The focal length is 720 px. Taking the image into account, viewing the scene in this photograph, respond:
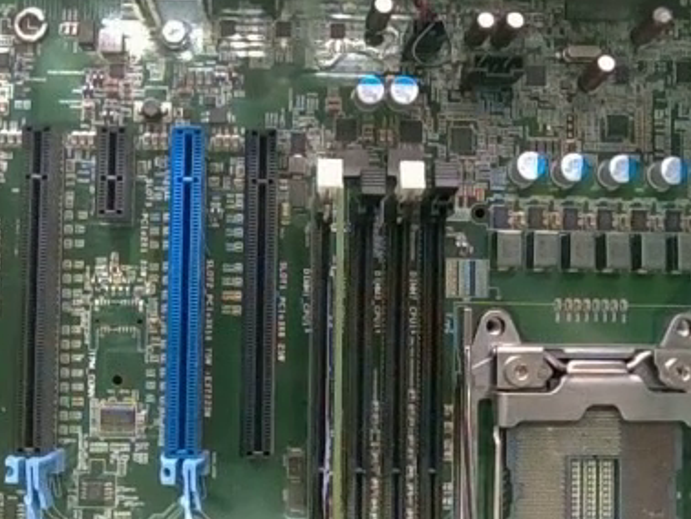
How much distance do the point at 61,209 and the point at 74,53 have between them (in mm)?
45

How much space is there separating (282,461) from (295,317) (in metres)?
0.04

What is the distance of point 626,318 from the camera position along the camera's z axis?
213 mm

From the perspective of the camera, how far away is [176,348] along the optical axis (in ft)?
0.63

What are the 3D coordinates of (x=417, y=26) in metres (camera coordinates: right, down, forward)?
(0.019, -0.063, 0.199)

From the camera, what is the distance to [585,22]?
220mm

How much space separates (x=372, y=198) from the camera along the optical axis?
0.629ft

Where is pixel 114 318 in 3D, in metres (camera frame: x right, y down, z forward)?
(-0.065, 0.017, 0.199)

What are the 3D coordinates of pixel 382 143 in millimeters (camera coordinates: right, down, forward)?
(11, -33, 211)

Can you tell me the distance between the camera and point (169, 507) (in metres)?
0.20

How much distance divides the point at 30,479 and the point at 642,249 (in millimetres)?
180

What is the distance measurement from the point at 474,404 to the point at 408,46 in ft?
0.34

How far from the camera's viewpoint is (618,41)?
22.0 cm

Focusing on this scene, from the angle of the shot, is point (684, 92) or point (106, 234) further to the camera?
point (684, 92)

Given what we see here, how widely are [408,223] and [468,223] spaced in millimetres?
18

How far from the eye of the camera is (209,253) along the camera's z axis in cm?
20.3

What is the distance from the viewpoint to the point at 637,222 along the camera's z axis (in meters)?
0.21

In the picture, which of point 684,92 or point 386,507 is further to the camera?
point 684,92

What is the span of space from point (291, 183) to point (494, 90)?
0.07m

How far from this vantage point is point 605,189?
0.706 ft
